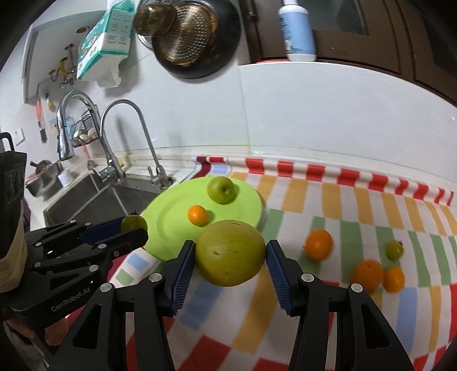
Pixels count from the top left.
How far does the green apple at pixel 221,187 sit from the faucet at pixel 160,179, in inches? 8.5 inches
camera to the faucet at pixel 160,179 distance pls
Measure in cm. 43.9 centimeters
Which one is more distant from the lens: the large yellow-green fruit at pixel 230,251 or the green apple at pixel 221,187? The green apple
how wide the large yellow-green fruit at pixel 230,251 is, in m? 0.047 meters
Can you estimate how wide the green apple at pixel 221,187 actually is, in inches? 2.0 inches
